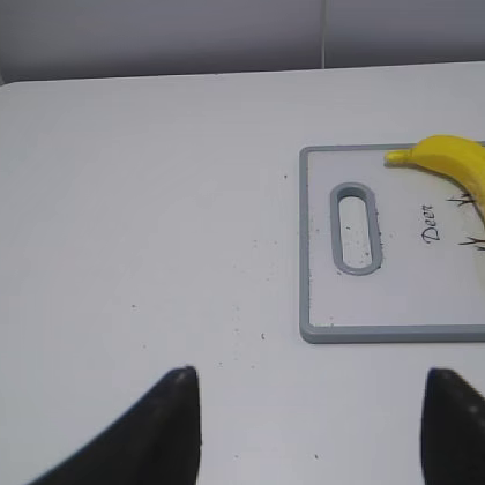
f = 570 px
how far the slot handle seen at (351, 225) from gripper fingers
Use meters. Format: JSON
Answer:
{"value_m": 0.38}
